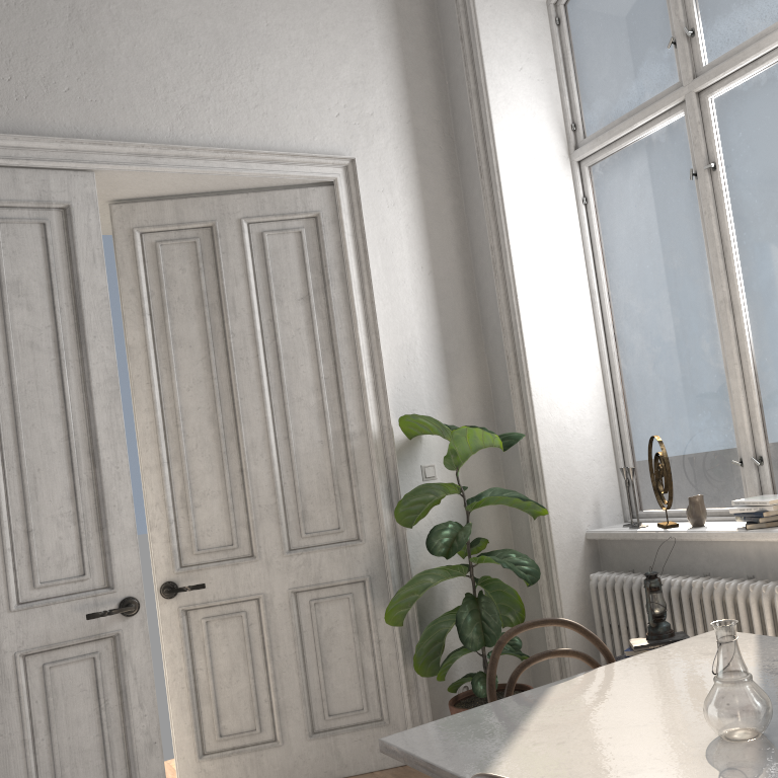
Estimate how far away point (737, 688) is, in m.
1.694
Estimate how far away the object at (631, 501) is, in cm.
442.9
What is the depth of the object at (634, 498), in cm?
430.0
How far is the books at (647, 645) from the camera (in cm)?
346.2
